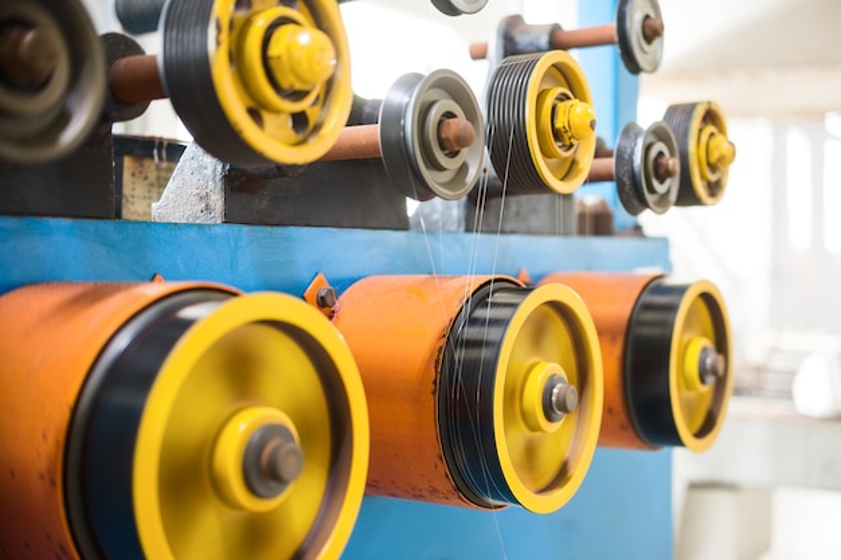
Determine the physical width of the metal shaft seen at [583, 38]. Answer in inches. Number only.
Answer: 1.1
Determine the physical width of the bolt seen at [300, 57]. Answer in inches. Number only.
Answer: 2.6
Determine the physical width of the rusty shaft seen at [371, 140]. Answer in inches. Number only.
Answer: 1.5
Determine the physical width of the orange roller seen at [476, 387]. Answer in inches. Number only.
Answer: 12.4
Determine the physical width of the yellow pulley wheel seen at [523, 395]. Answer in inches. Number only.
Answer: 10.7
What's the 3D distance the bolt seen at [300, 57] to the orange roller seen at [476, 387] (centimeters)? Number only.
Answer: 47.1
